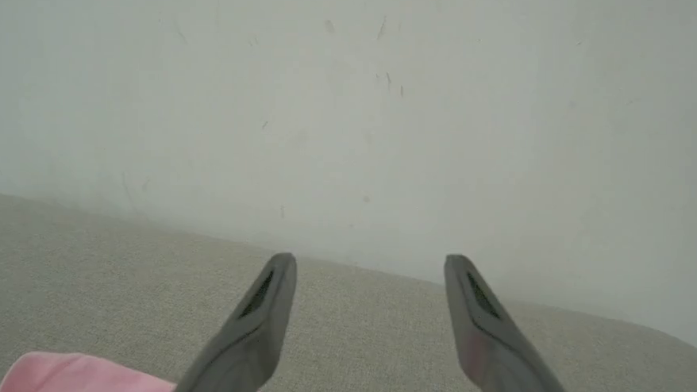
I'd like to know which is nearer the camera: the point at (692, 148) or the point at (605, 379). Reply in plain English.
Answer: Looking at the point at (692, 148) and the point at (605, 379), what sits nearer the lens is the point at (605, 379).
I'd like to know which is nearer the camera: the point at (35, 305) or the point at (179, 63). Reply in plain English.
Answer: Looking at the point at (35, 305) and the point at (179, 63), what sits nearer the lens is the point at (35, 305).
What is the distance between the camera and the point at (437, 301)? Reply in plain English.
Answer: The z-distance from the camera to the point at (437, 301) is 409 mm.
camera to the point at (571, 26) distance pls
Reply in plain English.
Answer: The point at (571, 26) lies at roughly 418 mm from the camera.
please estimate depth for the point at (474, 71)
Reply in plain English.
Answer: In this image, the depth of the point at (474, 71) is roughly 460 mm.
How far is it from the point at (474, 71) over to the point at (692, 148)? Reply in plain English.
Answer: The point at (474, 71) and the point at (692, 148) sit about 270 mm from each other.
Estimate the distance that separates the point at (179, 63) and the point at (571, 26). Reply in plain English.
Answer: The real-world distance between the point at (179, 63) and the point at (571, 26) is approximately 486 mm.
